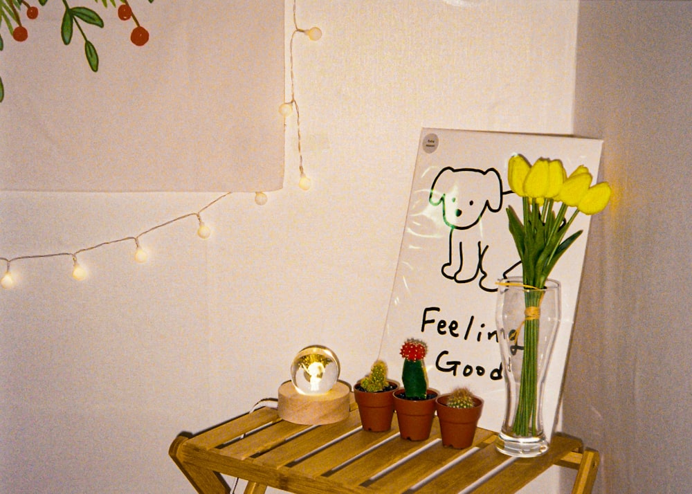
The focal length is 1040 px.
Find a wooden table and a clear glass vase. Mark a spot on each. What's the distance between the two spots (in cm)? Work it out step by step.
Wooden table: pixel (359, 459), depth ≈ 114.6 cm
Clear glass vase: pixel (526, 360), depth ≈ 114.3 cm
Gap in the image plane ≈ 21.2 cm
Depth gap = 114.6 - 114.3 = 0.3 cm
Straight-line distance = sqrt(gap in the image plane^2 + depth gap^2) = sqrt(21.2^2 + 0.3^2) = 21.2 cm
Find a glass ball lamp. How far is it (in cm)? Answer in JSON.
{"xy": [314, 389], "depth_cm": 124.1}
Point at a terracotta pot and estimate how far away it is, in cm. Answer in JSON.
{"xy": [457, 422], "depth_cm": 114.8}
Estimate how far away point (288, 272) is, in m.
1.390
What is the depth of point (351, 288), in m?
1.373
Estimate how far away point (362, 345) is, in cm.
137.7
